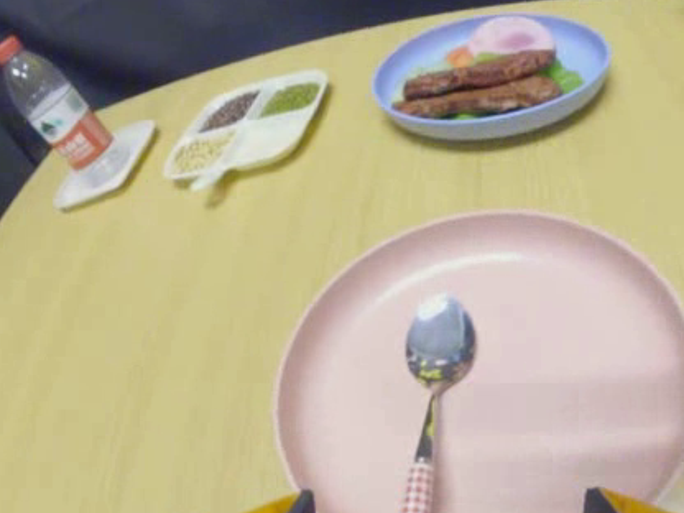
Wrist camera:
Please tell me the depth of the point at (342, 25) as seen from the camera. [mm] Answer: Approx. 689 millimetres.
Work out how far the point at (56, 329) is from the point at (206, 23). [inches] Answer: Approx. 21.9 inches.
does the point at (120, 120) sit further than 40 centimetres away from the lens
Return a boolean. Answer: True
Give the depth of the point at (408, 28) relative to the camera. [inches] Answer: Approx. 22.4 inches.
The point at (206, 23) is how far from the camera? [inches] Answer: Approx. 28.0 inches.
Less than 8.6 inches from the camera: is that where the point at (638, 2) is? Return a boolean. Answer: False
